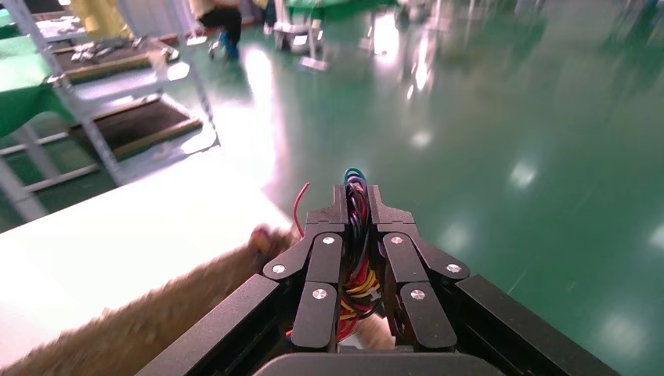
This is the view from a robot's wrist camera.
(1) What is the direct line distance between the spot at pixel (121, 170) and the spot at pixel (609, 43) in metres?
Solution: 4.35 meters.
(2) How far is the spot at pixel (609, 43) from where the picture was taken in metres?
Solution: 3.37 meters.
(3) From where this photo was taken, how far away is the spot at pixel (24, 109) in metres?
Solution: 1.08 meters.
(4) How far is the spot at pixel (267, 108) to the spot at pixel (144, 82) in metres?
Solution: 1.64 meters.
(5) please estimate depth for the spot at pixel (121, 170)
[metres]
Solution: 1.46 meters.
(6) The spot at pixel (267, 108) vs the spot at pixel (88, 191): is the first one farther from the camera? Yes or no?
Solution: Yes.
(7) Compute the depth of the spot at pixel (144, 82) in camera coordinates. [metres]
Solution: 1.40 meters.
